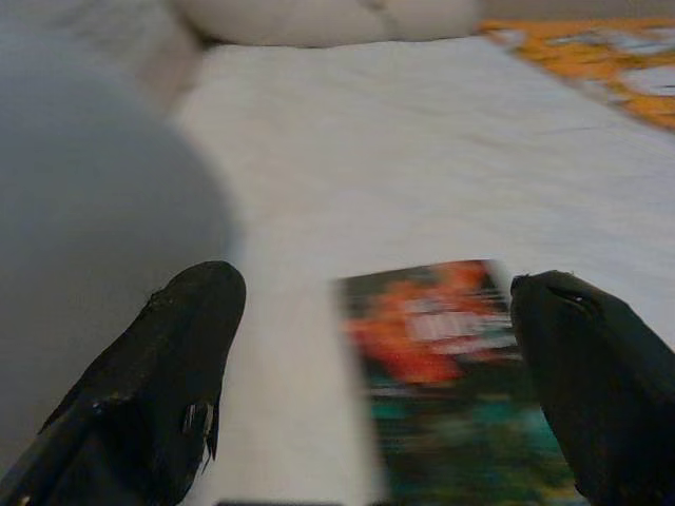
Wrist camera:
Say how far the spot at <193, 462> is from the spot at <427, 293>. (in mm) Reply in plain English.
The distance separating the spot at <193, 462> and the spot at <427, 293> is roughly 320 millimeters.
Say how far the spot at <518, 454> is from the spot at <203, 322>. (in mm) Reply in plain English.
The distance separating the spot at <518, 454> and the spot at <203, 322> is roughly 269 millimeters.
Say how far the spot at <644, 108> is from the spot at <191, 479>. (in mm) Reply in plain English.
The distance separating the spot at <644, 108> and the spot at <191, 479> is roughly 911 millimeters.
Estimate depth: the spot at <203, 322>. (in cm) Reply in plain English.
The camera is separated from the spot at <203, 322> by 7.7 centimeters.
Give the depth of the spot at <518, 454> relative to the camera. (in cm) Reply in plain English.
The camera sees the spot at <518, 454> at a depth of 27.6 centimeters.
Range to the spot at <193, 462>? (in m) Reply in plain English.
From the lens, the spot at <193, 462> is about 0.074 meters away.
